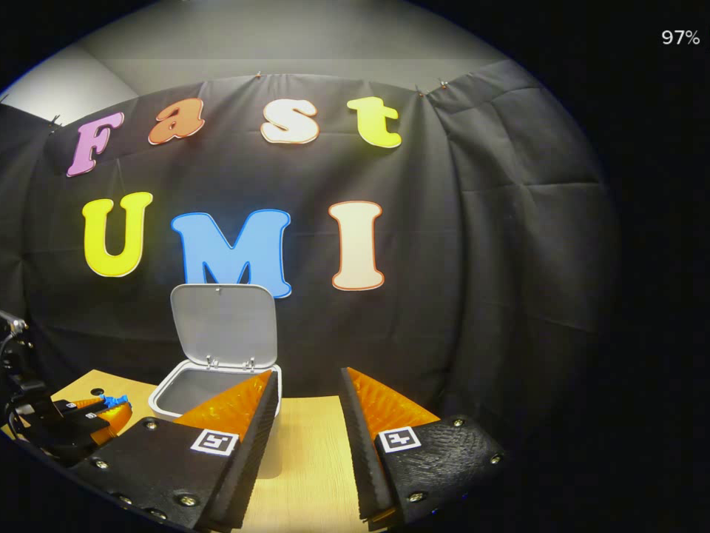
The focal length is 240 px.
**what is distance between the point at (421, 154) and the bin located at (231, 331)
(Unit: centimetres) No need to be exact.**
About 85 centimetres.

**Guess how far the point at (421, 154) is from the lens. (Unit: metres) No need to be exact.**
The point at (421, 154) sits about 0.75 metres away.

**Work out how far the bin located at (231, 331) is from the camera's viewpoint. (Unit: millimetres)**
It's roughly 358 millimetres from the lens.

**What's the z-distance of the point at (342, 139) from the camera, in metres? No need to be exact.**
Around 0.67 metres.

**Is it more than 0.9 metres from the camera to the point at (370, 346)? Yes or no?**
No.

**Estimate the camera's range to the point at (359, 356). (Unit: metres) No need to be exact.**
Somewhere near 0.73 metres.

